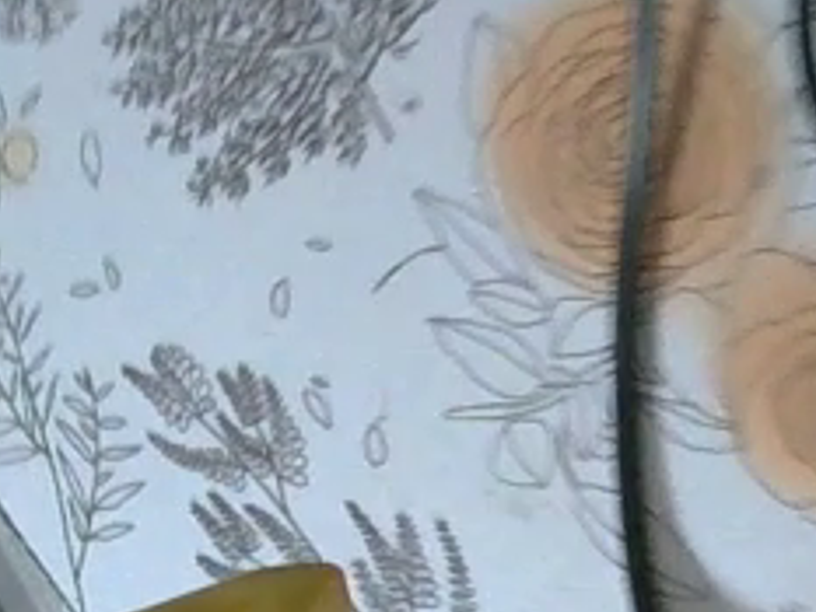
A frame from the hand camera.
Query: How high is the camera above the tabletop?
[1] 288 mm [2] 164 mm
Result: [2]
